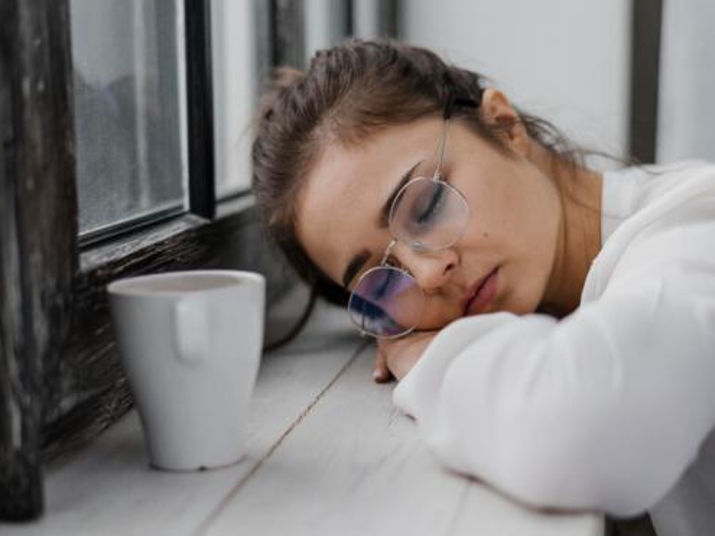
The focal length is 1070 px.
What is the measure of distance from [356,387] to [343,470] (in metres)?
0.26

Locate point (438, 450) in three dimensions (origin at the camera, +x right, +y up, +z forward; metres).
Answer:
(0.05, -0.12, 0.69)

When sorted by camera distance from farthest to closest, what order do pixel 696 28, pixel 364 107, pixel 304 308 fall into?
1. pixel 696 28
2. pixel 304 308
3. pixel 364 107

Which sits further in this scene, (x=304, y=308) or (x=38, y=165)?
(x=304, y=308)

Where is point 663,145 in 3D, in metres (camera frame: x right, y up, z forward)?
(0.49, 0.20, 1.71)

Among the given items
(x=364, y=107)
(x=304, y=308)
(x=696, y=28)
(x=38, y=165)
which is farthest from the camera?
(x=696, y=28)

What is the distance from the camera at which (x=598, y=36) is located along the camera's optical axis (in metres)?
1.87

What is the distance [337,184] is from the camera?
40.2 inches

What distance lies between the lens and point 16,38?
574 mm

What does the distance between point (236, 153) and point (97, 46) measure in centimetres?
59

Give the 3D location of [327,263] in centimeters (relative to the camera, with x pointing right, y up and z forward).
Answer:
(-3, 0, 111)

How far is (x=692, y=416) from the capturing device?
632 mm

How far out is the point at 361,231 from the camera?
1018mm

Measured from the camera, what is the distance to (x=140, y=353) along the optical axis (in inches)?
25.9

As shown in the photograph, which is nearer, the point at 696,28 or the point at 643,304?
the point at 643,304

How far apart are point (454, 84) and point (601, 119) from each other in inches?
30.5

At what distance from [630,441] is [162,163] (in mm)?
629

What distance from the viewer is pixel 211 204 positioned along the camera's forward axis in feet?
3.71

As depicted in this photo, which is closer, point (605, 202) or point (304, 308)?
point (605, 202)

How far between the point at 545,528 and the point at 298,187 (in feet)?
1.88

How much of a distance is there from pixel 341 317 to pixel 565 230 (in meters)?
0.35

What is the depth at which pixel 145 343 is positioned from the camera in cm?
65

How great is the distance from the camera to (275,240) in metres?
1.18
